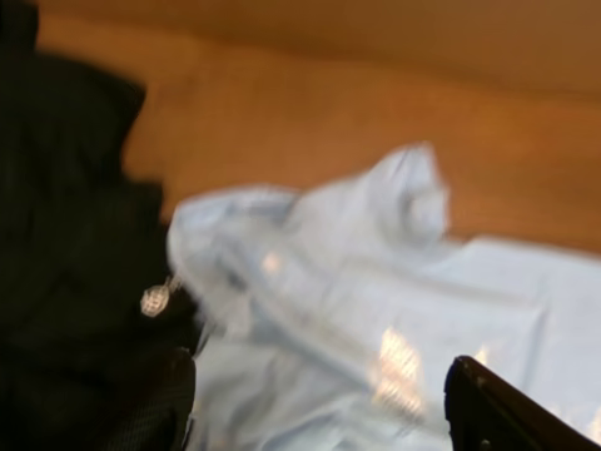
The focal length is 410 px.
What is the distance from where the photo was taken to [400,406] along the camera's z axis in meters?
0.338

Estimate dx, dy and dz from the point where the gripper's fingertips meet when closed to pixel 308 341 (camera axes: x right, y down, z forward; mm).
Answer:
(3, 64, 251)

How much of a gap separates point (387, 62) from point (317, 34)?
7.8 cm

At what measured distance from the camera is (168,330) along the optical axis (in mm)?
314

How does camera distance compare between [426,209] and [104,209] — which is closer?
[104,209]

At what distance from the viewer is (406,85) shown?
407 millimetres

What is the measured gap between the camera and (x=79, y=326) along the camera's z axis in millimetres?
302

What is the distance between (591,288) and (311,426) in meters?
0.293

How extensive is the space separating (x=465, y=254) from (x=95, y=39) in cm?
40.4

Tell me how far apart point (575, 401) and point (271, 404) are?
0.890 feet

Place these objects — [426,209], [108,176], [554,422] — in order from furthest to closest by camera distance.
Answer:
[426,209], [108,176], [554,422]

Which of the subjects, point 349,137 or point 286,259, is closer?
point 286,259

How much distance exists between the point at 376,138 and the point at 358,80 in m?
0.063

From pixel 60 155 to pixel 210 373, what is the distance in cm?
21.2

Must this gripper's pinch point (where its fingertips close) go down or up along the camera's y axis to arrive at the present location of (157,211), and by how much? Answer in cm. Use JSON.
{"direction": "up", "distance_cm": 4.6}

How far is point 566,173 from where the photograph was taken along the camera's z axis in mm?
398

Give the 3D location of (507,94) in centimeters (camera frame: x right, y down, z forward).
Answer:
(21.8, -13.7, 41.3)

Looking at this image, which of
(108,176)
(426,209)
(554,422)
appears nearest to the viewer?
(554,422)

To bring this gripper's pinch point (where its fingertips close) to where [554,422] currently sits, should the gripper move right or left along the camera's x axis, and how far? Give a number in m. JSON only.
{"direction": "right", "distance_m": 0.035}

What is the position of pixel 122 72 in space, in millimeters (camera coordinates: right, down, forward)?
(-167, -144, 390)

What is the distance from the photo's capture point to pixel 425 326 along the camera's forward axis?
35.5cm

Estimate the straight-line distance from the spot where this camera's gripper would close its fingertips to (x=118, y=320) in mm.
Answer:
252

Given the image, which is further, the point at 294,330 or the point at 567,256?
the point at 567,256

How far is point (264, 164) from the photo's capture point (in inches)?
14.91

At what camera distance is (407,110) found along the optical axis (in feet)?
1.315

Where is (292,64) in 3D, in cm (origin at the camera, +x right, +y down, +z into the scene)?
(-0.7, -15.9, 40.3)

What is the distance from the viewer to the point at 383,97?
40.2 cm
